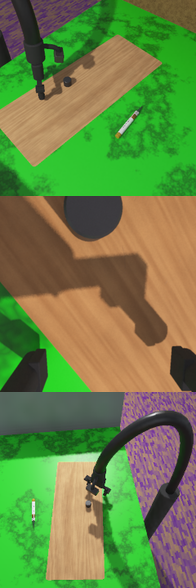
Q1. Is the cylinder at (x=92, y=216) farther from the camera than the spot at (x=108, y=367), or is it the other way around? Answer in a sentence.
A1. For the cylinder at (x=92, y=216) versus the spot at (x=108, y=367), the deeper object is the spot at (x=108, y=367).

Q2. Please determine how far apart the cylinder at (x=92, y=216) and the spot at (x=35, y=349) are. Answer in a sentence.
A2. The cylinder at (x=92, y=216) and the spot at (x=35, y=349) are 8.9 cm apart.

Q3. Distance of the spot at (x=148, y=352) from the lens? Answer in a sentence.
A3. From the lens, the spot at (x=148, y=352) is about 12.7 cm away.

